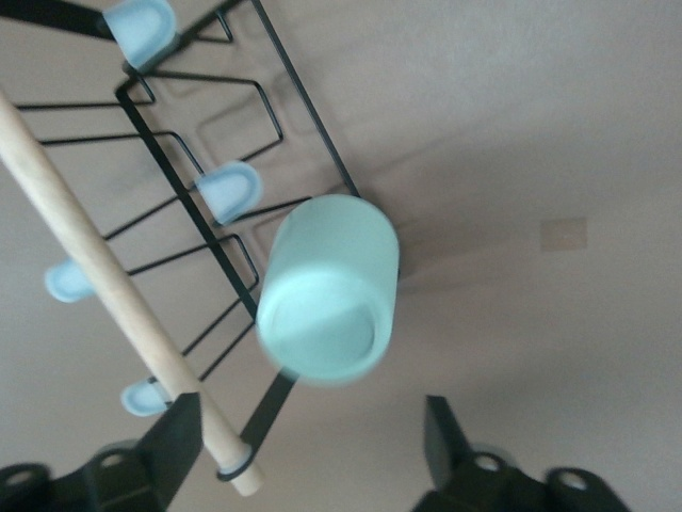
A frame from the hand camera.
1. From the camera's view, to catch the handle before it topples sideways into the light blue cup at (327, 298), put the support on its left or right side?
right
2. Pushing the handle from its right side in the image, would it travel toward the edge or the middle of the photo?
the edge
